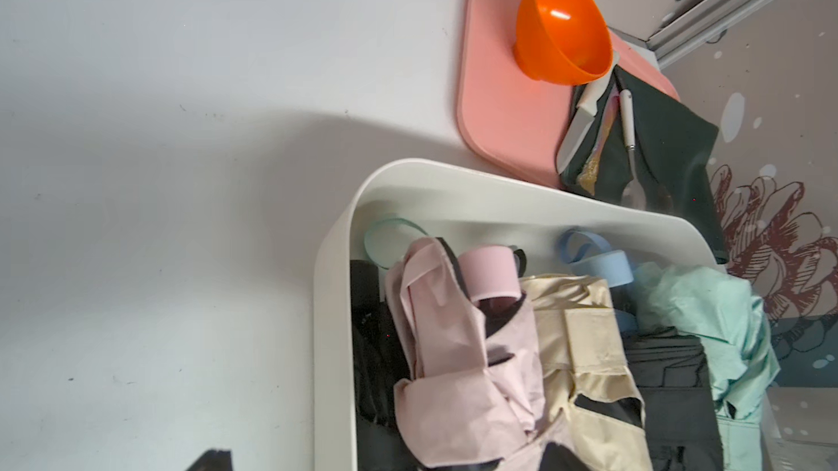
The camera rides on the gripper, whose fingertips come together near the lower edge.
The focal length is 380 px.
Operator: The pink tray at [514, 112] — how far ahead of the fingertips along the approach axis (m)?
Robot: About 0.336 metres, forward only.
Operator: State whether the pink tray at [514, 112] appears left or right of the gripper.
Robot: Looks like right.
